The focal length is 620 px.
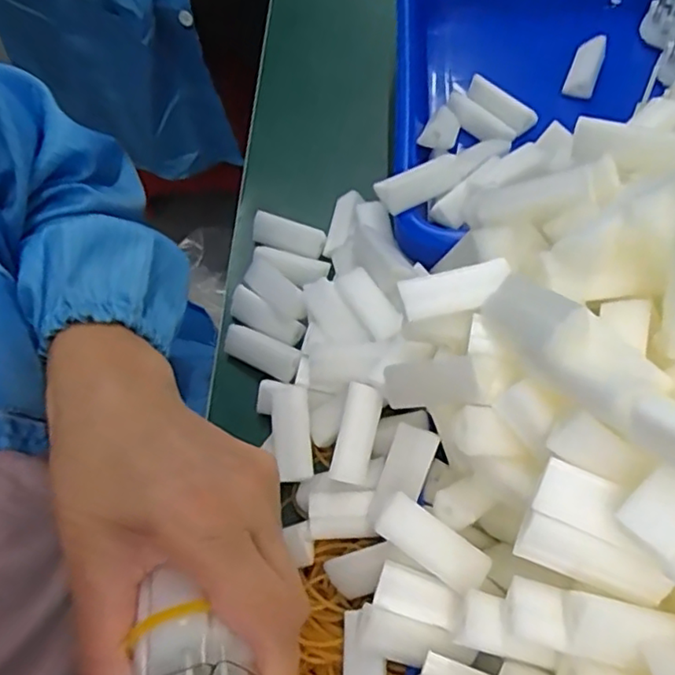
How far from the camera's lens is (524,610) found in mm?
200

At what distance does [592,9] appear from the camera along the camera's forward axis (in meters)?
0.446

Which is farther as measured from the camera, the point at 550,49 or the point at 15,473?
the point at 550,49

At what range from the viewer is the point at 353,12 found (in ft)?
2.312

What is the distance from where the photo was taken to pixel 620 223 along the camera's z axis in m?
0.221

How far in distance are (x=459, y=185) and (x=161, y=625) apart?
0.248 metres

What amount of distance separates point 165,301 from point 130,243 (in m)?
0.042

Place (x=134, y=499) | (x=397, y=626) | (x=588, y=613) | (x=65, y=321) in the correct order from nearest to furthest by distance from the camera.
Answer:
(x=588, y=613)
(x=134, y=499)
(x=397, y=626)
(x=65, y=321)

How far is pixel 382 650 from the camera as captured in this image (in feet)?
0.787

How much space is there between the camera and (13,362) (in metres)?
0.249

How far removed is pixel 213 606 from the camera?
200mm

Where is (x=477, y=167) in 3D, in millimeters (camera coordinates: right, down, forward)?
(76, -92, 336)

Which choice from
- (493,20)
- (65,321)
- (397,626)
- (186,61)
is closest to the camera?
(397,626)

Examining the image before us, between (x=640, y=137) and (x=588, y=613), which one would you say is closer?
(x=588, y=613)

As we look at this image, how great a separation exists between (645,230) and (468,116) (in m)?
0.198

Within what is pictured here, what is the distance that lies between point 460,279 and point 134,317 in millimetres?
149

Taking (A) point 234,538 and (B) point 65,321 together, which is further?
(B) point 65,321

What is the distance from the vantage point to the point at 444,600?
238 mm

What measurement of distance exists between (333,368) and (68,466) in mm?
126

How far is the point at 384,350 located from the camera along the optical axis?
0.295 m

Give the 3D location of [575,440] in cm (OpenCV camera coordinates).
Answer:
(7.6, 3.3, 19.8)

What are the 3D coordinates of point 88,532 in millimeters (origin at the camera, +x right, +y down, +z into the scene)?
(-88, 69, 219)

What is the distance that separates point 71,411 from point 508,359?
171 millimetres
